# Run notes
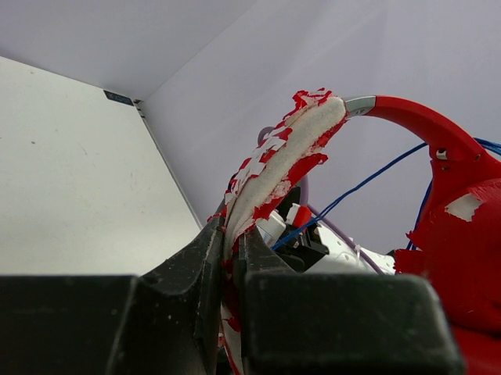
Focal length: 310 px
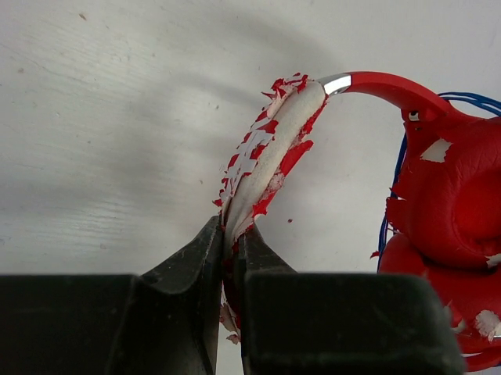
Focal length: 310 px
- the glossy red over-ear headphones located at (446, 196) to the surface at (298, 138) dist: 8.4 cm
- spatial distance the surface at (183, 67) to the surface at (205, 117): 3.6 cm
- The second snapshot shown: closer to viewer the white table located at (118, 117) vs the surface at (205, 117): The white table located at (118, 117)
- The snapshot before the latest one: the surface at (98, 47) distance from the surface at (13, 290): 87.2 cm
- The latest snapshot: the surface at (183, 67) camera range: 20.1 cm
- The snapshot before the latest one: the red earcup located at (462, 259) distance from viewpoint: 15.7 cm
